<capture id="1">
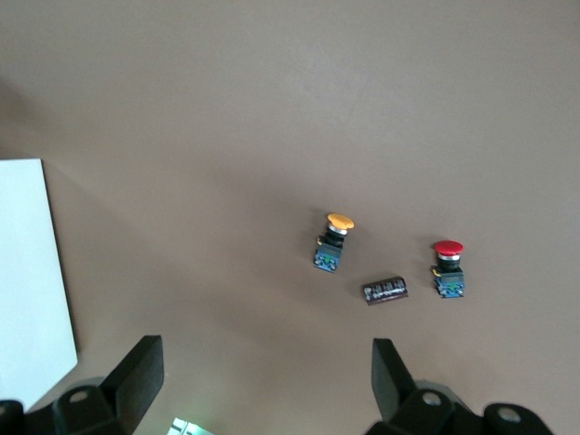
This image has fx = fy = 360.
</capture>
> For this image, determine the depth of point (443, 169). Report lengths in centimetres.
51
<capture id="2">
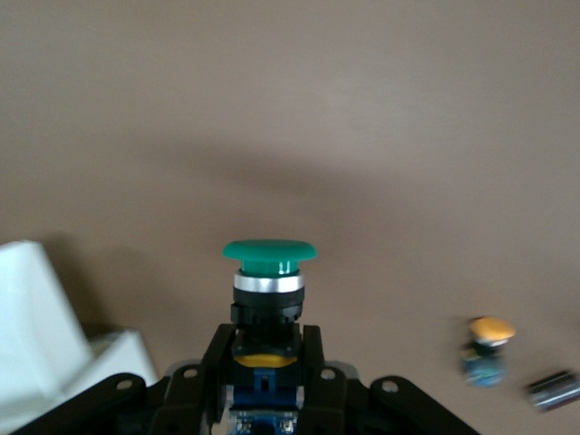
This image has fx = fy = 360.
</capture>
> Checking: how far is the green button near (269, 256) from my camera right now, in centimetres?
14
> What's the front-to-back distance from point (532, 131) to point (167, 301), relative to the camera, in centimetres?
8
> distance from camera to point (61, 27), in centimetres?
41
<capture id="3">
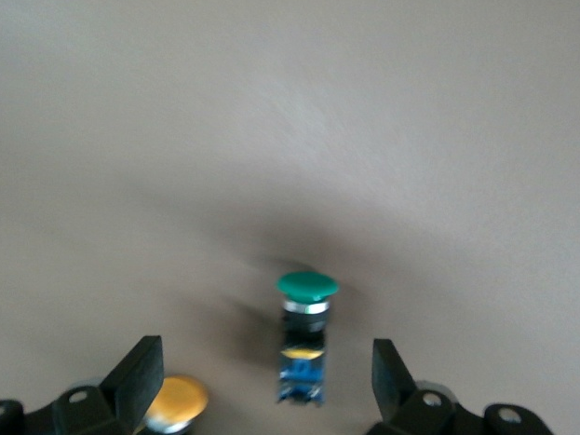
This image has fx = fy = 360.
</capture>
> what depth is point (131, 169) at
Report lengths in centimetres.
26
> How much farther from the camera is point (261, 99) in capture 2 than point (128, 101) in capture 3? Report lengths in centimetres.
16
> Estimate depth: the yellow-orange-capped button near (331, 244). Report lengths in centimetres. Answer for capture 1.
52
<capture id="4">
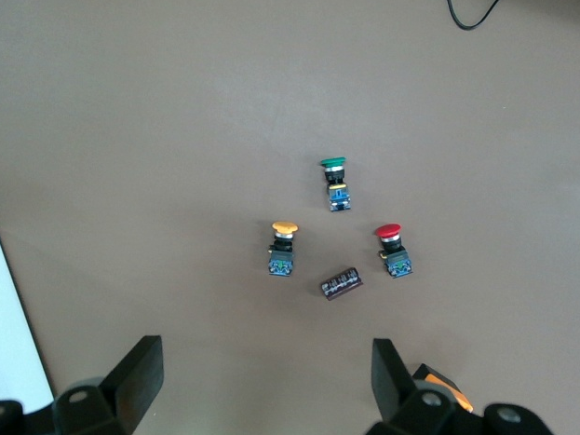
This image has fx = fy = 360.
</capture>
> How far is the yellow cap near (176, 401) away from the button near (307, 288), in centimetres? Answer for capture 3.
12
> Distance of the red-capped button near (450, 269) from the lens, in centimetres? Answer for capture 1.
51
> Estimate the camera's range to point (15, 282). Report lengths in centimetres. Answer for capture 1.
50
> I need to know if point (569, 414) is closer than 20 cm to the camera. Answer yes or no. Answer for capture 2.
No.
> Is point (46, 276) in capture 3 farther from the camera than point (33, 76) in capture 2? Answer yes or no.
No.
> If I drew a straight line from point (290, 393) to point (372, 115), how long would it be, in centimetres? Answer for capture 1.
47
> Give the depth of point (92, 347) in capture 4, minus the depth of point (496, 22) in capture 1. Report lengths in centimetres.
15
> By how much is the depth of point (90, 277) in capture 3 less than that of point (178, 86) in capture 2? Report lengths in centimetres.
15
